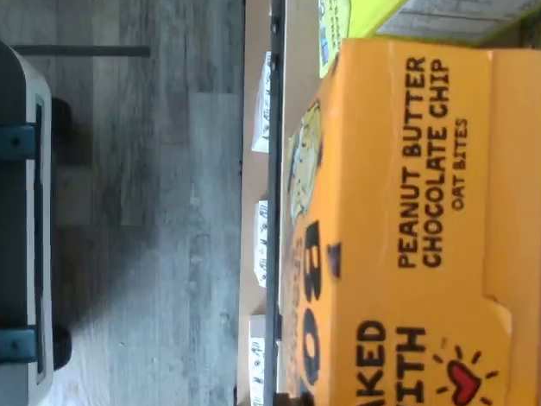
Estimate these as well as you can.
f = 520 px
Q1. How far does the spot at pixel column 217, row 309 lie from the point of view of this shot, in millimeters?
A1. 967 millimeters

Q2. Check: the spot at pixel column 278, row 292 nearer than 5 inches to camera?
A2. no

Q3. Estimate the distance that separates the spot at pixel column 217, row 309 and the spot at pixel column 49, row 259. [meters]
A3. 0.346 meters

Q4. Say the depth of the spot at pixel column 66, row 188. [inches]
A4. 37.4 inches

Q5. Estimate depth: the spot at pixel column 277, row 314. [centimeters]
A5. 28.7 centimeters

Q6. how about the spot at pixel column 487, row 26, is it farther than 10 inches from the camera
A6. no

